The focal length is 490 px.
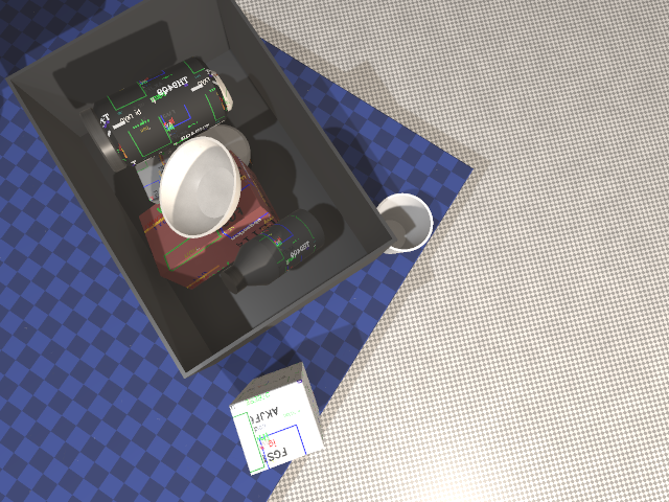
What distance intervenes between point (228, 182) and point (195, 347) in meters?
0.204

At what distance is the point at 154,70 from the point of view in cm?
64.7

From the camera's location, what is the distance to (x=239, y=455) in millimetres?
633

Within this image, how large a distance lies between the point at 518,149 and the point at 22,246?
5.103 ft

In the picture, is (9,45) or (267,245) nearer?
(267,245)

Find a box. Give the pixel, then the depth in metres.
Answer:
(277, 418), 0.445 metres

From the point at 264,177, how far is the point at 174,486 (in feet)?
1.411

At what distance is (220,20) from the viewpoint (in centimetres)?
63.9

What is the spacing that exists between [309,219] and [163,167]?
0.182 metres

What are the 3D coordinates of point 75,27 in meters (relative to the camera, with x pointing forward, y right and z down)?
(0.704, -0.385, -0.332)

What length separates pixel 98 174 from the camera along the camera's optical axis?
0.649 m

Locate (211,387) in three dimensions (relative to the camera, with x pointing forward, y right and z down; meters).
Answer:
(0.643, -0.165, 0.182)

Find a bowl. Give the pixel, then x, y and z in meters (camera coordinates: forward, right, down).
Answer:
(199, 187), at (0.562, -0.159, -0.074)

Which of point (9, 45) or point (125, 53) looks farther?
point (9, 45)

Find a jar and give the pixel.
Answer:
[156, 113]

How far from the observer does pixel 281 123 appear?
69.1 centimetres

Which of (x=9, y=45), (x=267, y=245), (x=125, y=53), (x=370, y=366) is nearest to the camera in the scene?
(x=267, y=245)

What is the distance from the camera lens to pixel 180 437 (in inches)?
24.85

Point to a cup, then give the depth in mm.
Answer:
(407,222), 666 mm

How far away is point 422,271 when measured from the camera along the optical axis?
1641 mm

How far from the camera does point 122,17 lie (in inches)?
20.98
